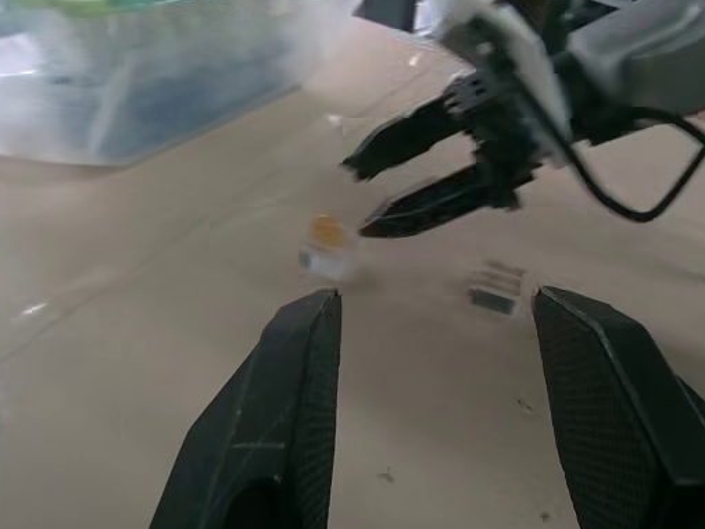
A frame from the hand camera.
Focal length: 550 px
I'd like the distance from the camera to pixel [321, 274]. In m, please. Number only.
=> 0.357
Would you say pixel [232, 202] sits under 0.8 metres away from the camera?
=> yes
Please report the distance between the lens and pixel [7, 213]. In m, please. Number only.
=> 0.391
